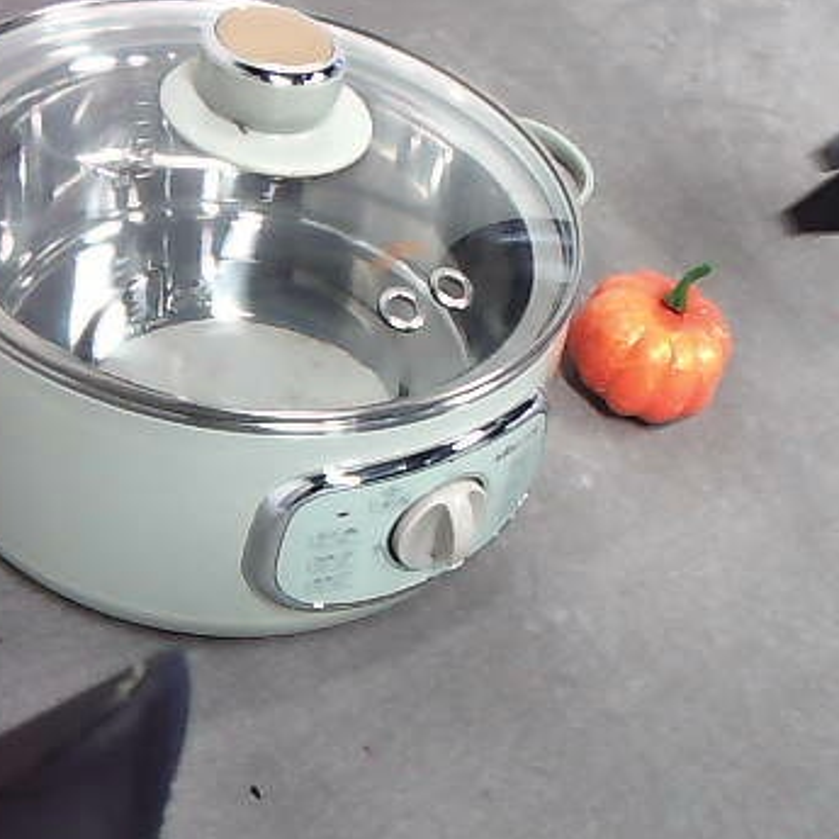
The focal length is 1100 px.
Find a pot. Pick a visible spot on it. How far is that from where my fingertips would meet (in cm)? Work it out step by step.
Where the fingertips would meet: pixel (564, 679), depth: about 13.3 cm
Pot: pixel (220, 336), depth: about 51.7 cm
Forward = object depth - fingertip depth = 51.7 - 13.3 = 38.4 cm
Right of the fingertips: about -16.1 cm
Down from the fingertips: about -8.3 cm
Distance = sqrt(forward^2 + right^2 + down^2) = sqrt(38.4^2 + (-16.1)^2 + (-8.3)^2) = 42.5 cm
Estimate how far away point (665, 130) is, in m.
0.781
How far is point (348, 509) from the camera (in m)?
0.360
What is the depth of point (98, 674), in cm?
41.2
